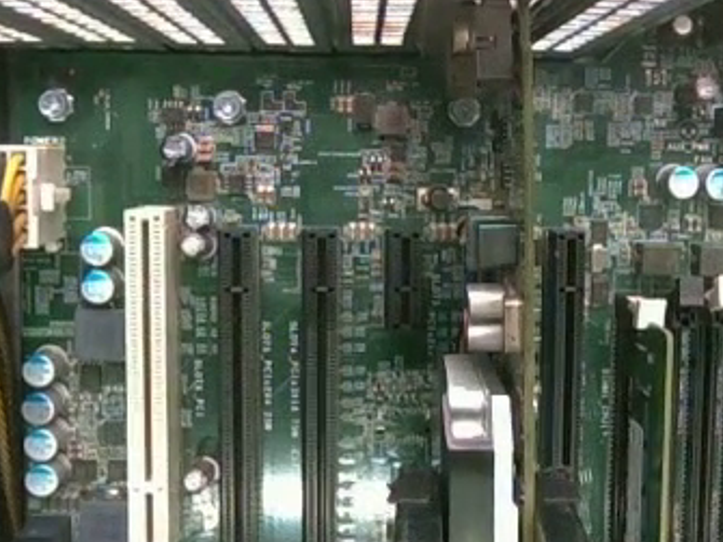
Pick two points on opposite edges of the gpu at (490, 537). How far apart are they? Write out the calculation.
Real span: about 1.2 cm
Edge pixels: (446, 539), (519, 537)
Apparent span = sqrt((519 - 446)^2 + (539 - 537)^2) = 73 px
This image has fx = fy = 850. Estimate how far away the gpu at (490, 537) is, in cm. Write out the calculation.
Depth = focal length * real span / apparent span = 850 * 1.2 / 73 = 14.0 cm
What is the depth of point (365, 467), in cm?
21.9
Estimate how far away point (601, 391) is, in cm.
22.3
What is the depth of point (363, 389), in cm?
21.8
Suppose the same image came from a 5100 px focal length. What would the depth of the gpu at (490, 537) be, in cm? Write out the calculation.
Depth = focal length * real span / apparent span = 5100 * 1.2 / 73 = 83.8 cm
